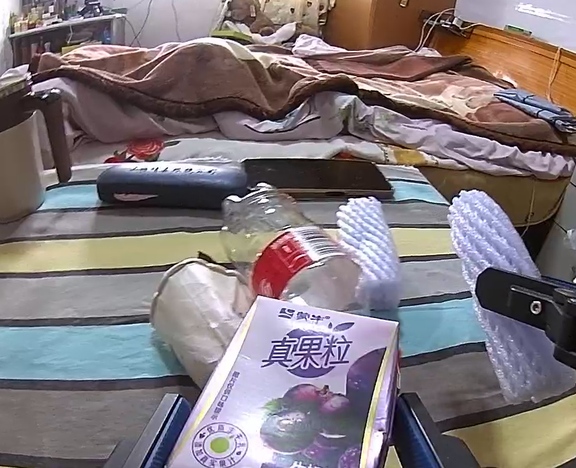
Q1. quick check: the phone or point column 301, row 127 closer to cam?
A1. The phone

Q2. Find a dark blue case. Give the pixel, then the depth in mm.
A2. column 169, row 183, 352 millimetres

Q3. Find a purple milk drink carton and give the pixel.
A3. column 298, row 419

